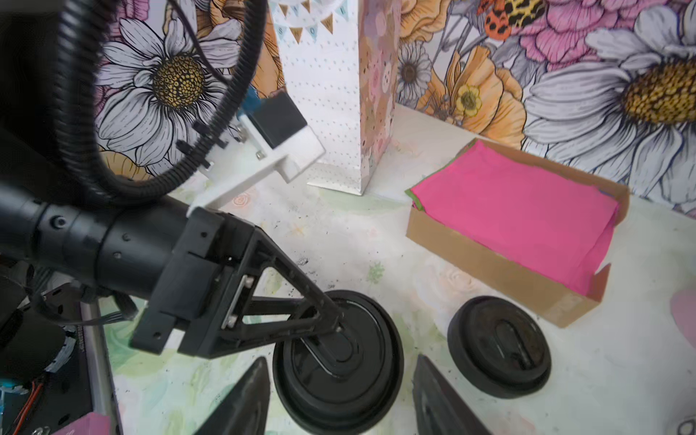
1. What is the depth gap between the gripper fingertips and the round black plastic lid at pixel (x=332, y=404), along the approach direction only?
2 centimeters or so.
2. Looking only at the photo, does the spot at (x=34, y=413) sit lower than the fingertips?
Yes.
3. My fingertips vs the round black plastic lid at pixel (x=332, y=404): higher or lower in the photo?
The fingertips are higher in the photo.
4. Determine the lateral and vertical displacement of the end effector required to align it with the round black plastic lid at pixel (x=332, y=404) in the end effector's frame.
It's 1 centimeter left and 6 centimeters down.
